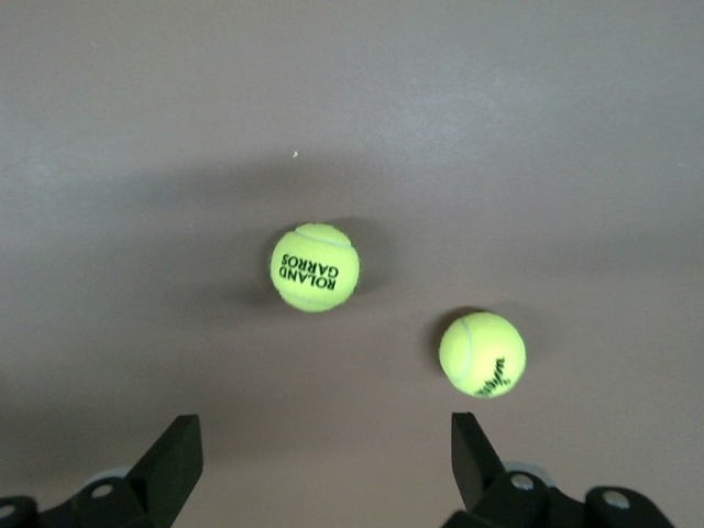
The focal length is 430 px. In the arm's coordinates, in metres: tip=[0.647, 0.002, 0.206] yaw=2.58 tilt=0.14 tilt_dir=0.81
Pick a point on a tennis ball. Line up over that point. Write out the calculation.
Tennis ball: pixel (314, 266)
Going straight down, the gripper lands at: (343, 293)
Error right in the image ≈ -0.020 m
Error up in the image ≈ 0.022 m
Image right, in the arm's axes = (cos(yaw), sin(yaw)) = (cos(2.58), sin(2.58)) = (-0.846, 0.533)
Image up, in the arm's axes = (-sin(yaw), cos(yaw)) = (-0.533, -0.846)
Move = error right * image right + error up * image up = -0.020 * (-0.846, 0.533) + 0.022 * (-0.533, -0.846) = (0.005, -0.029) m
Target = tip + move = (0.647, 0.002) + (0.005, -0.029) = (0.652, -0.027) m
Length of the move = sqrt(0.005^2 + (-0.029)^2) = 0.029 m
Already lined up (within 0.02 m)? 0.029 >= 0.02, so no
